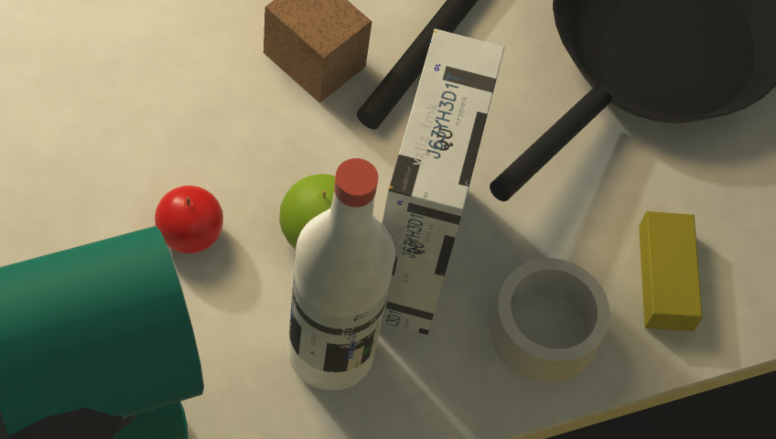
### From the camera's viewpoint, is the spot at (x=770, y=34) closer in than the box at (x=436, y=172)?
no

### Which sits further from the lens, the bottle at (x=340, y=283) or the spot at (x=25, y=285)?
bottle at (x=340, y=283)

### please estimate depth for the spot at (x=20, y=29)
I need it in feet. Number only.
5

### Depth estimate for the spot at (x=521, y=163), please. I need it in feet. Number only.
4

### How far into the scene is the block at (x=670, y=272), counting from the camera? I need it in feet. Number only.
4

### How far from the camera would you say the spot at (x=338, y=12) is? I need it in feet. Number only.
5

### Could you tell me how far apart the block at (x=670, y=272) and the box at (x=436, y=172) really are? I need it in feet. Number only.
1

